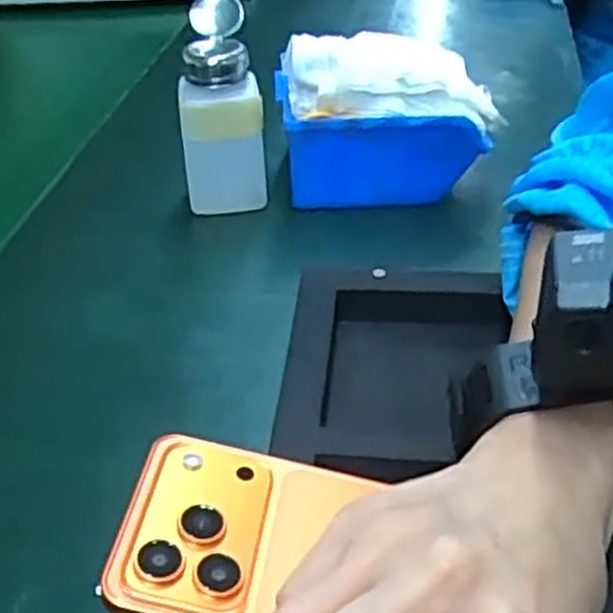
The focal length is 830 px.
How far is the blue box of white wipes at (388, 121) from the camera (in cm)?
56.5
